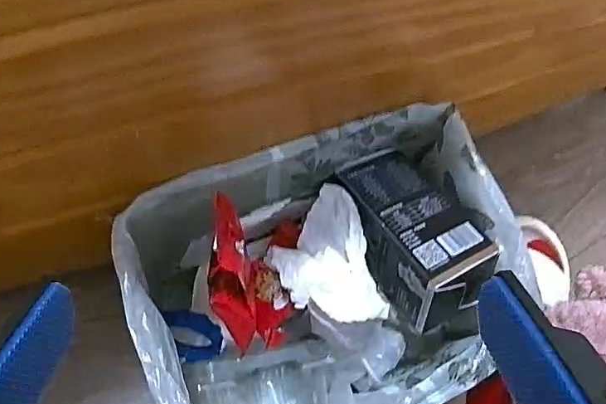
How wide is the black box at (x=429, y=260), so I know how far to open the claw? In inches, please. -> 3.0
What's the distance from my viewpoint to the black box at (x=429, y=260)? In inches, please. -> 12.2
